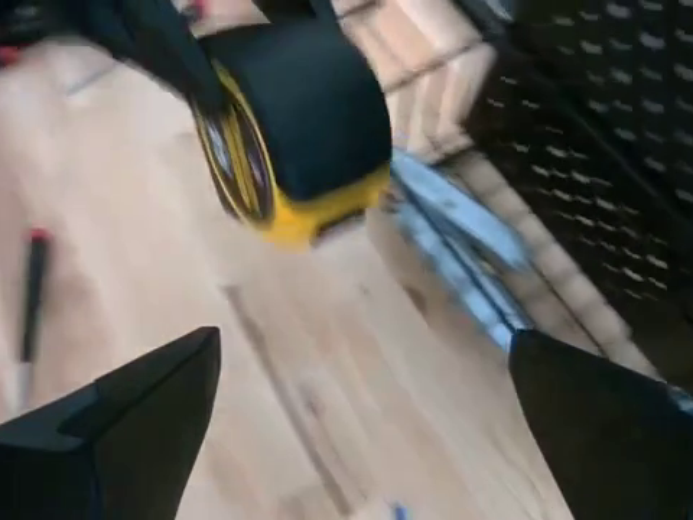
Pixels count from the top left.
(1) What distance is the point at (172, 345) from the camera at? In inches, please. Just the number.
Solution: 3.5
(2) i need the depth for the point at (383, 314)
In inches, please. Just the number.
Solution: 15.0
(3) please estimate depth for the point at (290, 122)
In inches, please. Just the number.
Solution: 5.6
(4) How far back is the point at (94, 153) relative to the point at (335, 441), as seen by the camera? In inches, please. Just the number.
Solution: 2.8
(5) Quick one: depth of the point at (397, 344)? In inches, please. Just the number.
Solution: 14.7
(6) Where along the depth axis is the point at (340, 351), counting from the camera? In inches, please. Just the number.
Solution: 14.5
